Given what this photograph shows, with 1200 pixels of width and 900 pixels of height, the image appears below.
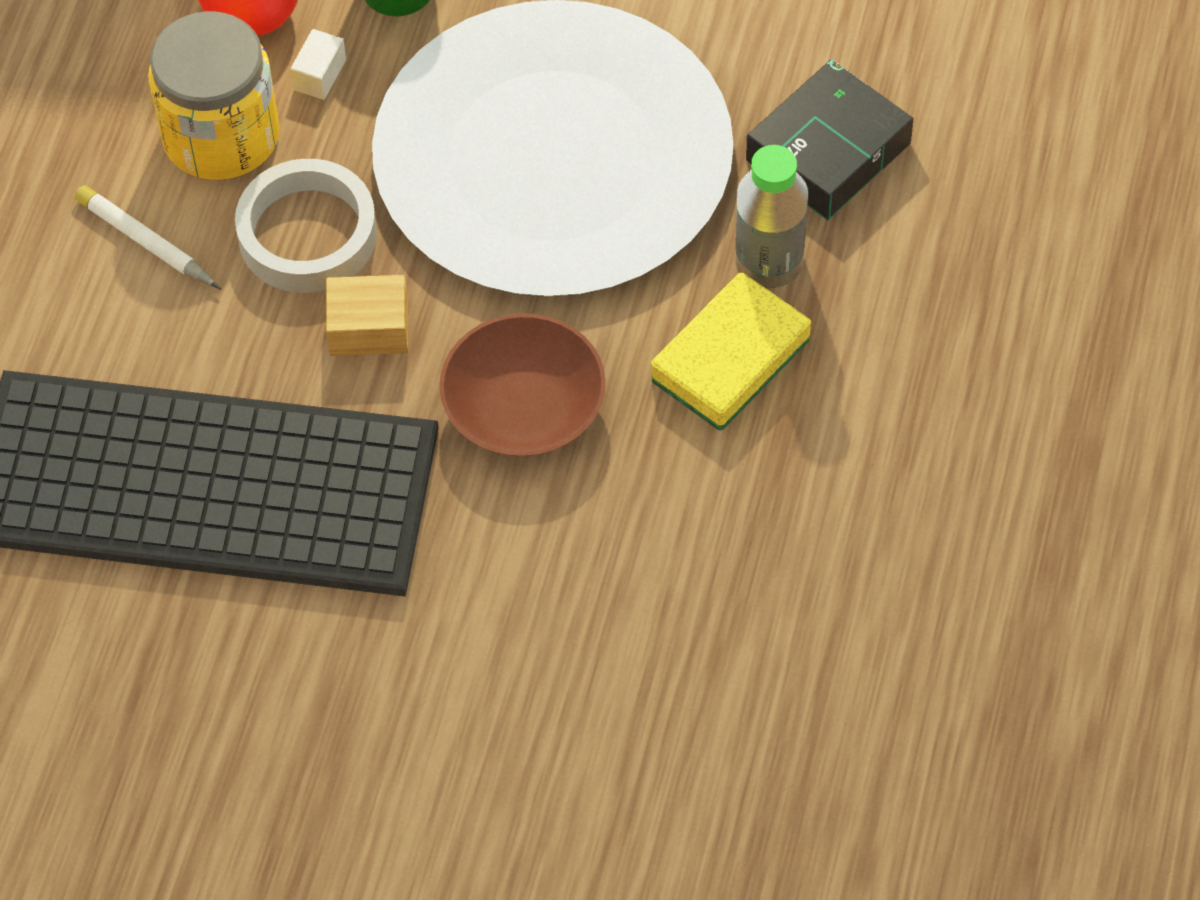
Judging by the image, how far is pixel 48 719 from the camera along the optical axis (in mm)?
2153

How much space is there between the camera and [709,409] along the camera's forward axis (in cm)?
224.0

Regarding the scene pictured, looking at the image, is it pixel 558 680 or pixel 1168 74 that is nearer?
pixel 558 680

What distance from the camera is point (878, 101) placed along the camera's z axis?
235.0 centimetres

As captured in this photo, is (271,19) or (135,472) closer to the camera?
(135,472)

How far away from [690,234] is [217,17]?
36.2 centimetres

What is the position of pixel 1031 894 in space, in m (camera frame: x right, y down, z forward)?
(0.269, 0.278, 2.081)

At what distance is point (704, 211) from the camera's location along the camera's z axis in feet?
7.627

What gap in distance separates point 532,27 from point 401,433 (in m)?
0.353

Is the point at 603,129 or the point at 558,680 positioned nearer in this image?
the point at 558,680

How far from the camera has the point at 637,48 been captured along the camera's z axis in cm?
240.1

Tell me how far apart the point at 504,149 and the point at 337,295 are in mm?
181

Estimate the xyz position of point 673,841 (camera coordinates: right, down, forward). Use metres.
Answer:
(0.046, 0.247, 2.103)

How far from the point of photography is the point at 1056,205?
2342 millimetres

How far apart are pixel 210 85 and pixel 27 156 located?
6.80 inches

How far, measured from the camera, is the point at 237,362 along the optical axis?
2288mm

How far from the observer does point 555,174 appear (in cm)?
235.8
